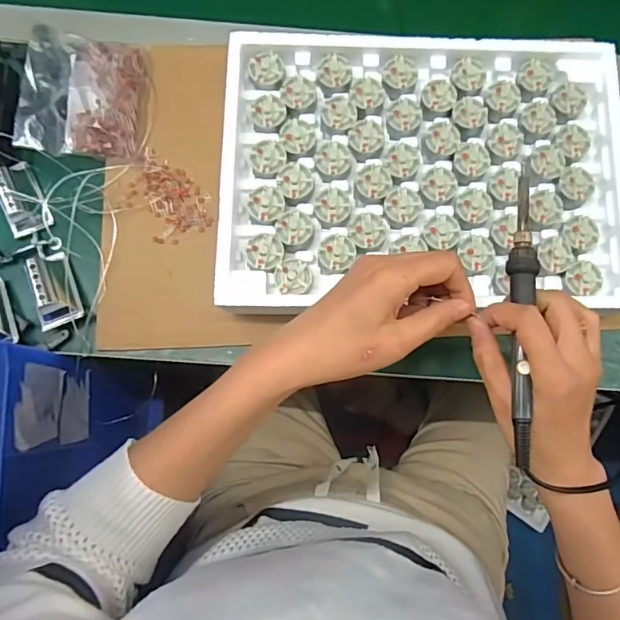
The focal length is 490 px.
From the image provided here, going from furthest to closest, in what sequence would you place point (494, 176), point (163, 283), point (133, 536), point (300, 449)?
1. point (300, 449)
2. point (163, 283)
3. point (494, 176)
4. point (133, 536)

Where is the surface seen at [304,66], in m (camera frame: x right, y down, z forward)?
(-0.001, -0.221, 0.450)

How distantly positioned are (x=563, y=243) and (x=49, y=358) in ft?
1.489

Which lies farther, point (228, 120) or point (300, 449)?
point (300, 449)

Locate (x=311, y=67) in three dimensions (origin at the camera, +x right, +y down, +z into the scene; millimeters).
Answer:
(6, -220, 449)

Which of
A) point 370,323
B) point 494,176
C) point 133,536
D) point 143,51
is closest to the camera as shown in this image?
point 370,323

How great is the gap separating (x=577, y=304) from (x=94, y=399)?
1.519 ft

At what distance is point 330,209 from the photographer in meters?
0.413

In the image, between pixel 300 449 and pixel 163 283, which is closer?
pixel 163 283

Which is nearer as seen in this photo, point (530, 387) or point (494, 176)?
point (530, 387)

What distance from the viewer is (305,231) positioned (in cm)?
41.4

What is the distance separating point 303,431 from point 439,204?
35.7cm

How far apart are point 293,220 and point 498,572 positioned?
0.452 meters

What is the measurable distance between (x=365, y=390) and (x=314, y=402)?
0.339 metres

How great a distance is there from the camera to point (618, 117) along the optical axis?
39.4 cm

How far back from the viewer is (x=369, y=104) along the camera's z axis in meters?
0.431

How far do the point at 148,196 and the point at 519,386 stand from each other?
14.40 inches

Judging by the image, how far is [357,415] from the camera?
1.012 m

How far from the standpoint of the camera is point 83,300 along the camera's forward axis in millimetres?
463

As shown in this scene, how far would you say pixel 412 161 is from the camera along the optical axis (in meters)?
0.417

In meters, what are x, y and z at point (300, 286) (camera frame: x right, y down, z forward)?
(-0.005, -0.019, 0.406)

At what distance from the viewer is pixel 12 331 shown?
0.462 metres

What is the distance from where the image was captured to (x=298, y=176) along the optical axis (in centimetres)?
42.1
